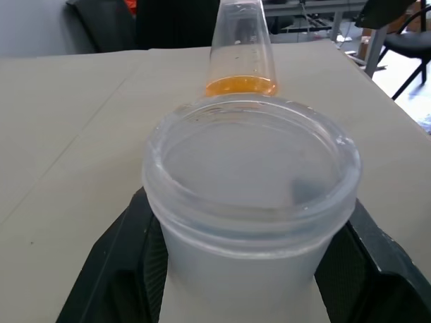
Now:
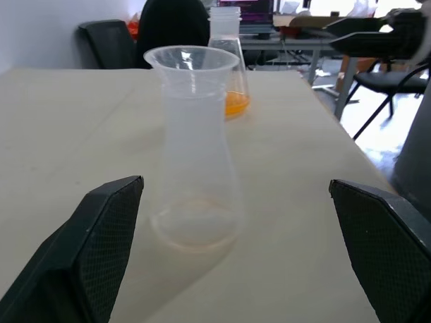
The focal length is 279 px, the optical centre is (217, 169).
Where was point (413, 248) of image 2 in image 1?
on the gripper
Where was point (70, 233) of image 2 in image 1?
on the gripper
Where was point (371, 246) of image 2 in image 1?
on the gripper
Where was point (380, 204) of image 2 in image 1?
on the gripper
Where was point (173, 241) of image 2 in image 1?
out of view
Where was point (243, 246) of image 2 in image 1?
out of view
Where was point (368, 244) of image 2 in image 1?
on the gripper
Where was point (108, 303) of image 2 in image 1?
on the gripper
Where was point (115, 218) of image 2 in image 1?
on the gripper
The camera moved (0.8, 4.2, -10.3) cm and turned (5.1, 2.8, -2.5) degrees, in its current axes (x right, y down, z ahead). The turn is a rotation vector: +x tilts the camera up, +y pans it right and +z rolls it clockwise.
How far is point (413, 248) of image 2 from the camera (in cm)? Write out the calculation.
In image 1: it moves with the camera, so can't triangulate
Depth by eye ≈ 6.1 cm
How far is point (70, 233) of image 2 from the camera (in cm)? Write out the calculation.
In image 1: it moves with the camera, so can't triangulate
Depth by eye ≈ 6.1 cm
